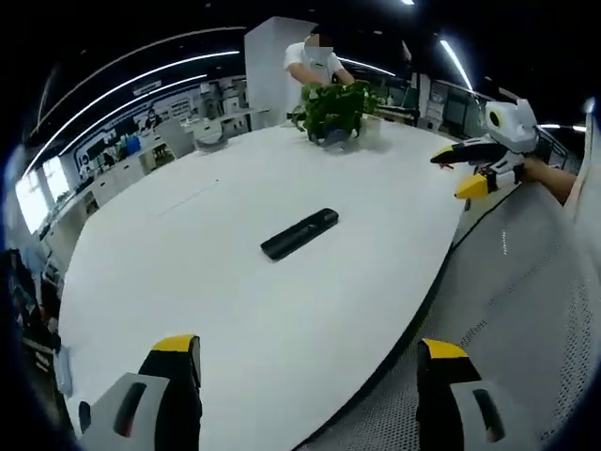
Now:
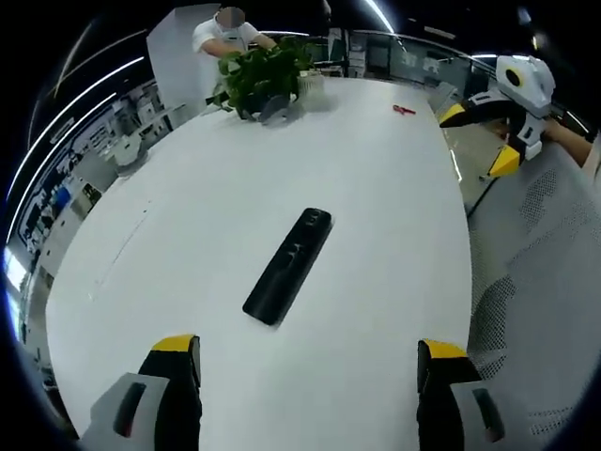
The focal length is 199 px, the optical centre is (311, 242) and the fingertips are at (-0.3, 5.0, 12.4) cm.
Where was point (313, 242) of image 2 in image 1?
[320, 227]
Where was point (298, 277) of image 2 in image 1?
[302, 240]
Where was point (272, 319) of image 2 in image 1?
[276, 256]
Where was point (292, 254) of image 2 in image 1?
[305, 228]
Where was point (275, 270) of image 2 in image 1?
[290, 232]
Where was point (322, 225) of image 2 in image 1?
[331, 219]
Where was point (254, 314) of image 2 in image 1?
[266, 251]
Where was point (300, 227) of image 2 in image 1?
[316, 216]
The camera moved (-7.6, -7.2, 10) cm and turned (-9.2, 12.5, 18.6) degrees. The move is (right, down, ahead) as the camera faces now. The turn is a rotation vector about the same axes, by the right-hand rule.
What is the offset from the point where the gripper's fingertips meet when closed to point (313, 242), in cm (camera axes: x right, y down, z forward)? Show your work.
In image 1: (320, 227)
Lens distortion: small
Without the rotation = (320, 227) rotated by (9.2, -12.5, -18.6) degrees = (266, 199)
Disparity in x = 266 - 313 = -47 px
Pixels from centre = 266 - 311 = -45 px
Depth = (focal length × move right - pixels from centre × move ahead) / disparity = (199 × (-7.6) - (-45) × 10) / (-47) = (-1512.4 - (-450)) / (-47) = -1062.4 / (-47) = 22.6 cm
Right of the camera = (x - centre x) × depth / focal length = (313 - 311) × 22.6 / 199 = 0.2 cm
Down from the camera = (y - centre y) × depth / focal length = (242 - 242) × 22.6 / 199 = 0.0 cm
From the fingertips = (right, down, depth) - fingertips = (0.2, 0.0, 22.6) - (-0.3, 5.0, 12.4) = (0.5, -5.0, 10.2) cm
Between the fingers? no
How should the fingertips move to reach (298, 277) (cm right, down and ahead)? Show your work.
In image 1: (302, 240)
Lens distortion: small
Without the rotation = (302, 240) rotated by (9.2, -12.5, -18.6) degrees = (252, 218)
Disparity in y = 218 - 277 = -59 px
Pixels from centre = 218 - 242 = -24 px
Depth = (focal length × move down - pixels from centre × move ahead) / disparity = (199 × (-7.2) - (-24) × 10) / (-59) = (-1432.8 - (-240)) / (-59) = -1192.8 / (-59) = 20.2 cm
Right of the camera = (x - centre x) × depth / focal length = (298 - 311) × 20.2 / 199 = -1.3 cm
Down from the camera = (y - centre y) × depth / focal length = (277 - 242) × 20.2 / 199 = 3.6 cm
From the fingertips = (right, down, depth) - fingertips = (-1.3, 3.6, 20.2) - (-0.3, 5.0, 12.4) = (-1.0, -1.4, 7.8) cm
Between the fingers? no
